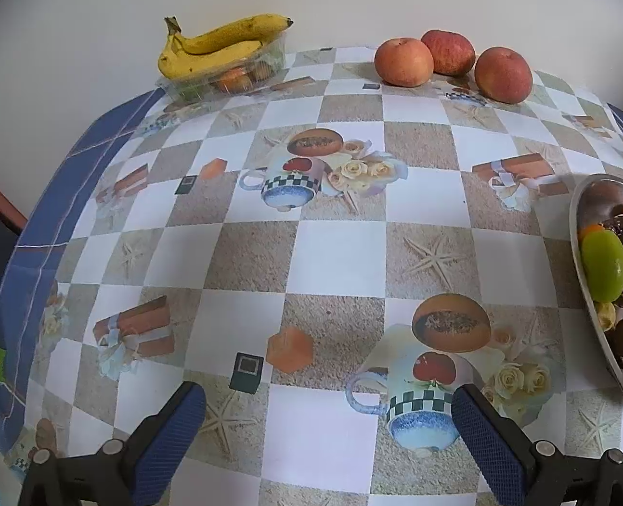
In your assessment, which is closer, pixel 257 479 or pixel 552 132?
pixel 257 479

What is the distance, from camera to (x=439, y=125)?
0.257m

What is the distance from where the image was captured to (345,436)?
14.4 centimetres

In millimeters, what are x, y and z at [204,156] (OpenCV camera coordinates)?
(-117, -109, 299)

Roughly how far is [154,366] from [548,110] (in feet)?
1.733

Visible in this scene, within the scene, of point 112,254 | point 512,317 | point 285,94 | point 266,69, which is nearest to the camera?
point 512,317

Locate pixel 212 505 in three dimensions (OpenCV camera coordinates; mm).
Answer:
(-67, 157, 129)

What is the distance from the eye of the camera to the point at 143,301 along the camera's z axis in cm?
21.9

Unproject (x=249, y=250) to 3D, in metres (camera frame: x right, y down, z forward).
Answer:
(-0.048, -0.002, 0.223)

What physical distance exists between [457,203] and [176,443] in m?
0.236

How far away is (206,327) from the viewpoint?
196 mm

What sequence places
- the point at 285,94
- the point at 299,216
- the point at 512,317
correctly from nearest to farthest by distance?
the point at 512,317
the point at 299,216
the point at 285,94

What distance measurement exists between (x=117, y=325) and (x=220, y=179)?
16.5cm

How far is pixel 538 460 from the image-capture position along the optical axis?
48mm

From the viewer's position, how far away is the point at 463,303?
0.567 ft

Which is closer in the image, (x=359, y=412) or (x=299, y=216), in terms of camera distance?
(x=359, y=412)

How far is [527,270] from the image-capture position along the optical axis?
6.90 inches

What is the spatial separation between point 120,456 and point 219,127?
1.128 ft

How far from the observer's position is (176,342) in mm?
194

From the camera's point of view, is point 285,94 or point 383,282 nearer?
point 383,282

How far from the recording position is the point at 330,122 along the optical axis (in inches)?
11.20

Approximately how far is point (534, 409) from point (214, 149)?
1.208ft

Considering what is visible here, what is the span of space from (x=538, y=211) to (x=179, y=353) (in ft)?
1.014
